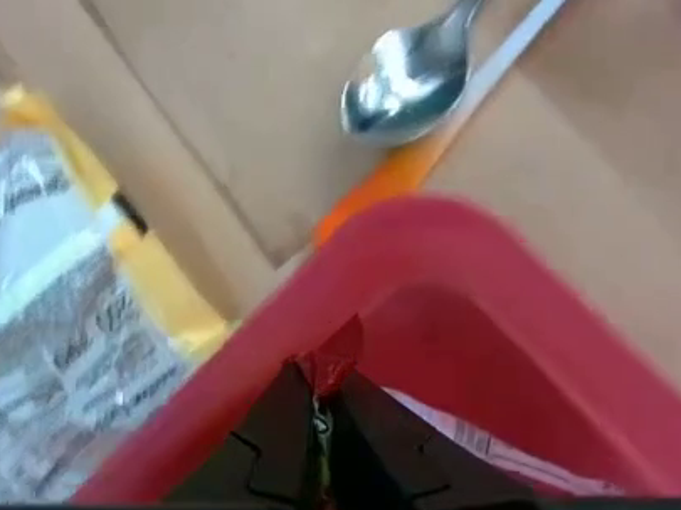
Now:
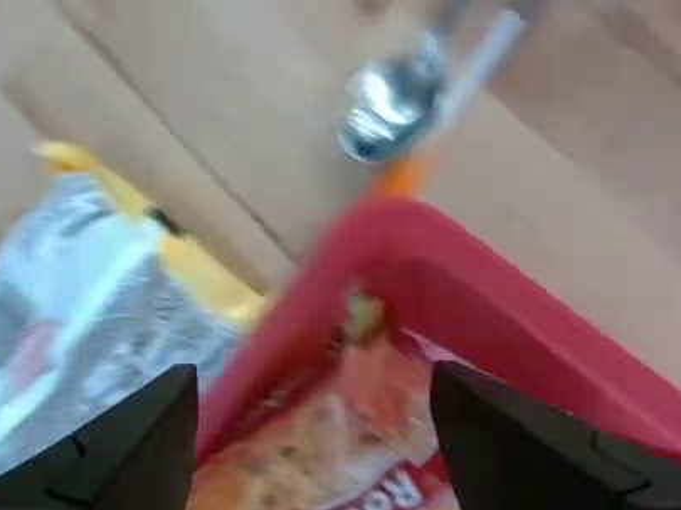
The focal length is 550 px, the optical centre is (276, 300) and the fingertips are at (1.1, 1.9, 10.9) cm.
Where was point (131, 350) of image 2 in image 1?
[56, 359]
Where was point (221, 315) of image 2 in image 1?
[173, 337]
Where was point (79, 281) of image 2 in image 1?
[10, 263]
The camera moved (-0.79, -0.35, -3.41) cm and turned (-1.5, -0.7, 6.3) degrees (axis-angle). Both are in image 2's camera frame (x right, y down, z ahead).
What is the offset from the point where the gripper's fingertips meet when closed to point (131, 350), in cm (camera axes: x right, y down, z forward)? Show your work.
Same point in image 1: (56, 359)
Lens distortion: small
With the camera's turn undone = (56, 359) rotated by (1.5, 0.7, -6.3) degrees = (71, 367)
Disparity in x = 71 - 131 = -60 px
Pixels from centre = 71 - 276 = -205 px
Depth = (focal length * move right - pixels from centre * move ahead) / disparity = (550 * (-0.79) - (-205) * (-3.41)) / (-60) = (-434.5 - 699.05) / (-60) = -1133.55 / (-60) = 18.9 cm
Right of the camera = (x - centre x) * depth / focal length = (131 - 276) * 18.9 / 550 = -5.0 cm
Down from the camera = (y - centre y) * depth / focal length = (350 - 300) * 18.9 / 550 = 1.7 cm
From the fingertips = (right, down, depth) - fingertips = (-5.0, 1.7, 18.9) - (1.1, 1.9, 10.9) = (-6.1, -0.2, 8.0) cm
Is that point where the fingertips would close? no
